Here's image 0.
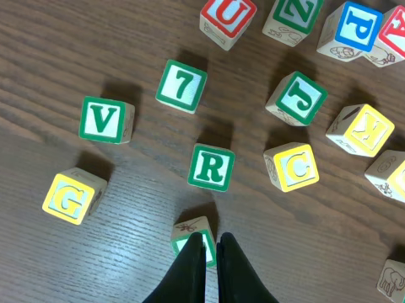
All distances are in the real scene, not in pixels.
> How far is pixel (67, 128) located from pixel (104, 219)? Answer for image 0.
8.0 cm.
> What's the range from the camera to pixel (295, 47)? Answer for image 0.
22.3 cm.
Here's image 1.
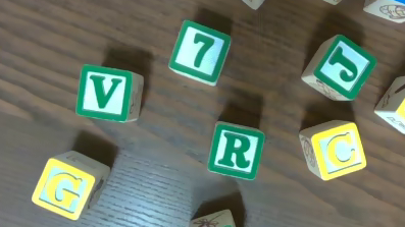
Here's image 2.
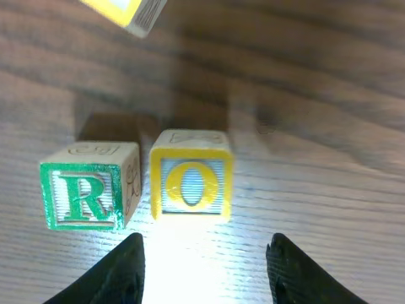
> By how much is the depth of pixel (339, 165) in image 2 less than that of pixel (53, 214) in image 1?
10.5 cm.
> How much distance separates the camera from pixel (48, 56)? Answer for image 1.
23.0 cm.
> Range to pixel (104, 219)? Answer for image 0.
23.0 cm.
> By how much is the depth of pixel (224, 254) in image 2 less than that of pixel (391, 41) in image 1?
7.8 cm.
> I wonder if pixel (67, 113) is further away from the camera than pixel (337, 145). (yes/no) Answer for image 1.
Yes.
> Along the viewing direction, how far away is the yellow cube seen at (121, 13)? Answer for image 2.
8.4 cm.
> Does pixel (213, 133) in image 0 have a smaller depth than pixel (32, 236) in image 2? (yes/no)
No.
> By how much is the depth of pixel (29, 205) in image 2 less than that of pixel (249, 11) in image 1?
8.9 cm.
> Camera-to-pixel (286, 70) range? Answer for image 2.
11.7 cm.
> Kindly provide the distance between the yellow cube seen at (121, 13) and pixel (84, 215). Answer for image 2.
7.2 cm.
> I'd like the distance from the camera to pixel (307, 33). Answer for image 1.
22.3 cm.
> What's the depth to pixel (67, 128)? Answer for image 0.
22.3 cm.
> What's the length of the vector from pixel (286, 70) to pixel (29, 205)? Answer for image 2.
13.7 cm.
